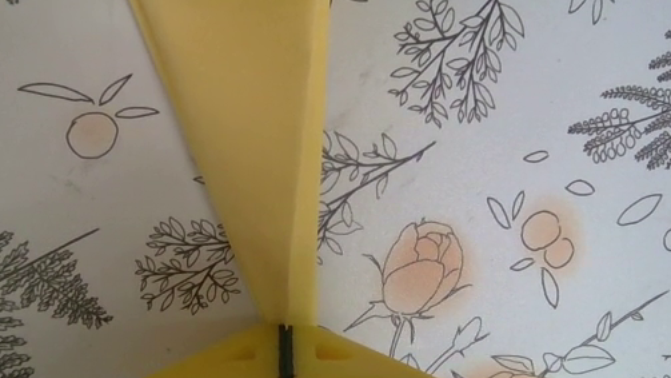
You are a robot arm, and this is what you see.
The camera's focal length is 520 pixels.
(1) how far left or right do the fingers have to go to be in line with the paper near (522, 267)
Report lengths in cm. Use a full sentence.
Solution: The side-to-side move that centers the gripper on the paper near (522, 267) is 5 cm to the right.
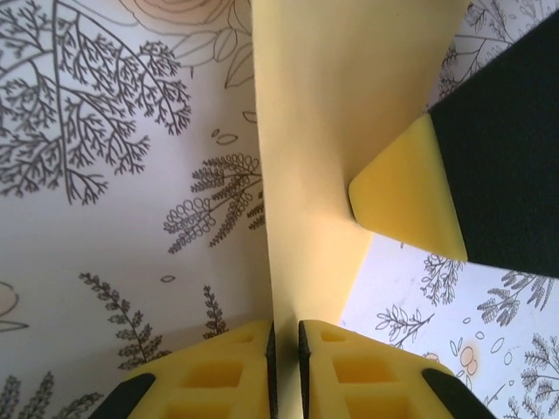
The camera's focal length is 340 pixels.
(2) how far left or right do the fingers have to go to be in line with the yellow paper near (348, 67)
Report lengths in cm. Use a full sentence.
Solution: The side-to-side move that centers the gripper on the yellow paper near (348, 67) is 2 cm to the right.
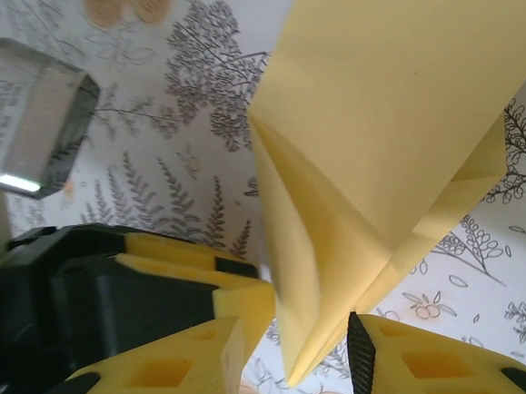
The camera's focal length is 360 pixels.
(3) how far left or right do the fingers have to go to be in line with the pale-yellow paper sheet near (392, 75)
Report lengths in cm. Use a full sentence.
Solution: The side-to-side move that centers the gripper on the pale-yellow paper sheet near (392, 75) is 3 cm to the right.
